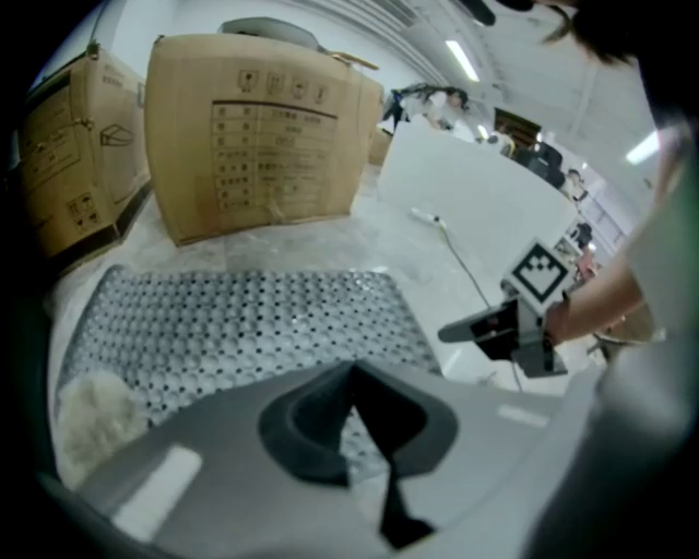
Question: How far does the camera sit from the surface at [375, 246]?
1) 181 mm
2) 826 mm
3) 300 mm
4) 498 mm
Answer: 4

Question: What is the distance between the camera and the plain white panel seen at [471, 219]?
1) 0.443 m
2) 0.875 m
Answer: 2

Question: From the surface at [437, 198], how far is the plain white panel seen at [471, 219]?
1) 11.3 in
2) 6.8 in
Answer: 1

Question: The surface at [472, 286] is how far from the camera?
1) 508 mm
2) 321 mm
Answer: 1

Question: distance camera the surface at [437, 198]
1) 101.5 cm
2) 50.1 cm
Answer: 1

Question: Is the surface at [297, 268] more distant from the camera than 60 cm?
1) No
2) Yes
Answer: 1

